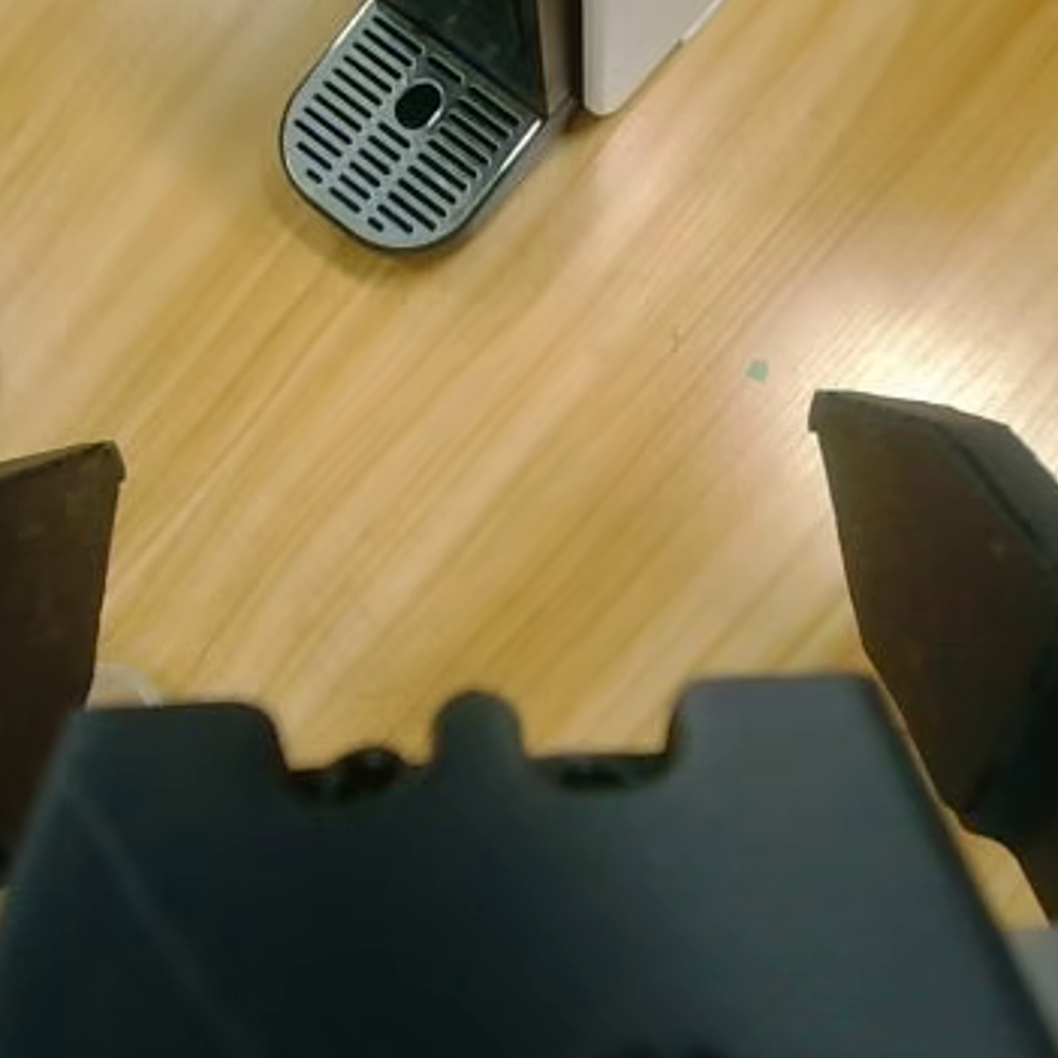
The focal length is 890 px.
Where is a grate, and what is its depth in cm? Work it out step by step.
Location: (402, 140)
Opposite edges: (312, 76), (484, 203)
Apparent size = √((484 - 312)² + (203 - 76)²) = 214 px
Real size ≈ 8.2 cm
Distance = focal length × real size / apparent size = 890 × 8.2 / 214 = 34.1 cm
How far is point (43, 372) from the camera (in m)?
0.368
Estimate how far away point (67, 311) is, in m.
0.369
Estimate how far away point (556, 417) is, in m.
0.340
